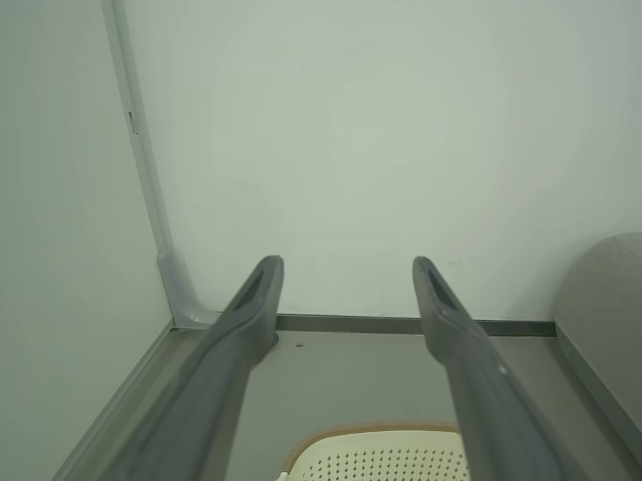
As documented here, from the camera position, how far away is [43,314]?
43.9 cm

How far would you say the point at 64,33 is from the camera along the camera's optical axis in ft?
1.497

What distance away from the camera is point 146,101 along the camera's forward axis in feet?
2.019

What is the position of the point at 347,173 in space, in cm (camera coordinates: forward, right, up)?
(64.4, 5.4, 13.1)

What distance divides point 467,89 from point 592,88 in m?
0.225

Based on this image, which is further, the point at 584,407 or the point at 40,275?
the point at 584,407

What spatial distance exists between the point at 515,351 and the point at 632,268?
33.1 cm

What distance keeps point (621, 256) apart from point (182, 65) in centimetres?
85.9

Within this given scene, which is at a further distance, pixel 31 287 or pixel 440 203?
pixel 440 203

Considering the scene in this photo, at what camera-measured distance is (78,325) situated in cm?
49.9

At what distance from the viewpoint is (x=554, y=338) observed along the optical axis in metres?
0.767

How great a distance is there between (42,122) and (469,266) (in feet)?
2.563

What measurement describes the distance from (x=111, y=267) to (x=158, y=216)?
0.161 meters

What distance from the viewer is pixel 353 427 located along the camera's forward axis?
0.442 m

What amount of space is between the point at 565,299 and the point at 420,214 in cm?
37.0

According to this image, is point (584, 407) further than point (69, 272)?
Yes

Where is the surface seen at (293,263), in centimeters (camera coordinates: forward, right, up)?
(74.5, -5.9, -5.4)

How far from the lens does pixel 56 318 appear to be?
1.510 feet

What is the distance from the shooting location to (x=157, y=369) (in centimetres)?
68.8

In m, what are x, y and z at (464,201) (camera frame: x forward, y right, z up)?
(0.647, 0.294, 0.080)

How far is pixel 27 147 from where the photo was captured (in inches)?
16.33
